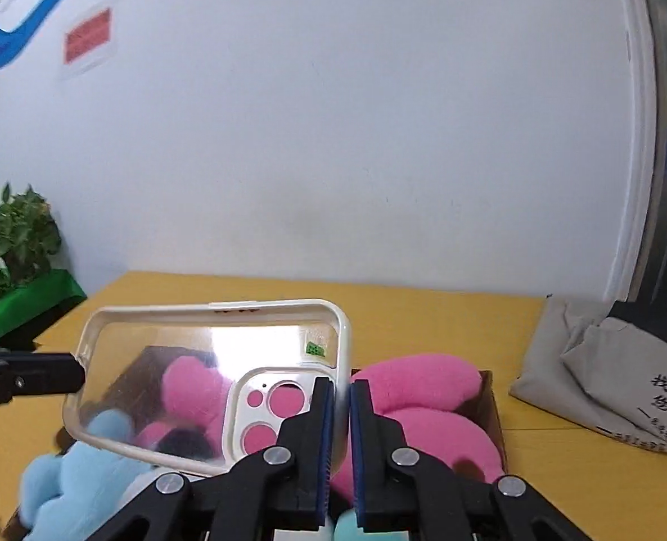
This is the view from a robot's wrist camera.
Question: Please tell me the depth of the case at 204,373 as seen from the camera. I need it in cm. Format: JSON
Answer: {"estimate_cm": 15.4}

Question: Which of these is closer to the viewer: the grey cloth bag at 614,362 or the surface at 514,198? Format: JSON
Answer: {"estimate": "grey cloth bag at 614,362"}

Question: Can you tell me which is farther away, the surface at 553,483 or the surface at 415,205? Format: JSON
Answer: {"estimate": "surface at 415,205"}

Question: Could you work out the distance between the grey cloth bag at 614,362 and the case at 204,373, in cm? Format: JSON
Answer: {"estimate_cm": 53.9}

